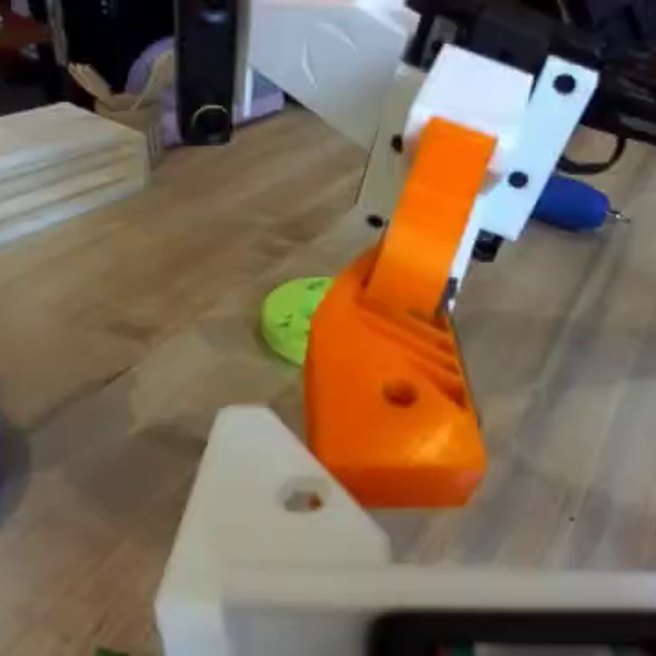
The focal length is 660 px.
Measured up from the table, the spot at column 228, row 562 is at 21.7 cm.
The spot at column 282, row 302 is 1.9 cm above the table.
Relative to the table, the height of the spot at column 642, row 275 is 0.0 cm.
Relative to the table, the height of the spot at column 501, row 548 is 0.0 cm.
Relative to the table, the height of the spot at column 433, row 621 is 22.6 cm.
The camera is 28.4 cm above the table.
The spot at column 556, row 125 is 21.0 cm above the table.
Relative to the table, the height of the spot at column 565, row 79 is 22.6 cm.
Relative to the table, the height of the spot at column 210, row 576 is 21.7 cm.
